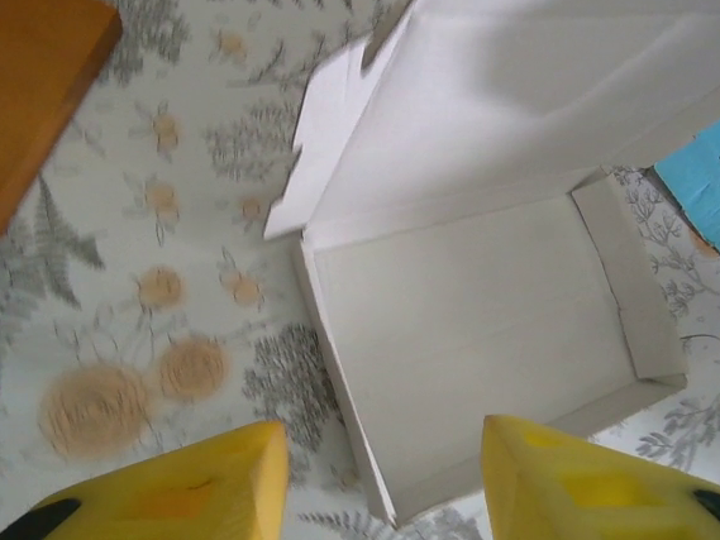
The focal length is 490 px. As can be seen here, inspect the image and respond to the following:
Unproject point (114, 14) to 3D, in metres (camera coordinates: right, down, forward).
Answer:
(-0.115, -0.120, 0.231)

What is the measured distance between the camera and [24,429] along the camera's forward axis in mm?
202

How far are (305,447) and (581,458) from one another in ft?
0.595

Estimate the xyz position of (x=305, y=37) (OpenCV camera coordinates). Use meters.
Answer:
(-0.031, -0.134, 0.281)

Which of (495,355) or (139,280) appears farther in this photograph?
(495,355)

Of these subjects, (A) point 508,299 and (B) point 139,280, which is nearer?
(B) point 139,280

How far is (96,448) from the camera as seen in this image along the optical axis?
20.8 centimetres

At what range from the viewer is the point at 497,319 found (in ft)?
0.928

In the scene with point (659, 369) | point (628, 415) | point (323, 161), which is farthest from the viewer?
point (659, 369)

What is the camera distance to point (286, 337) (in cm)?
24.3

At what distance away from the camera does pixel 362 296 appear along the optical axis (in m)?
0.259

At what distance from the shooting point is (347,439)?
0.241 metres

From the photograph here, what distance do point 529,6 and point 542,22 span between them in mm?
10

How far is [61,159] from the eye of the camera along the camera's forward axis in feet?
0.744

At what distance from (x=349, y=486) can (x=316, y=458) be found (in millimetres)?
21

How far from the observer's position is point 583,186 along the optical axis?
0.308 m

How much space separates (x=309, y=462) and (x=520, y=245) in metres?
0.174

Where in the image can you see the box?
[473,325]
